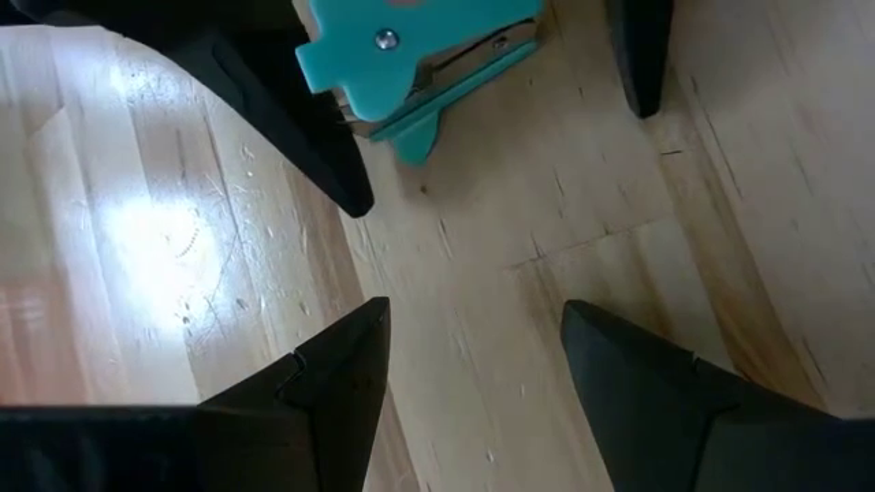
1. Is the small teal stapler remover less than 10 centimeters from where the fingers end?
Yes
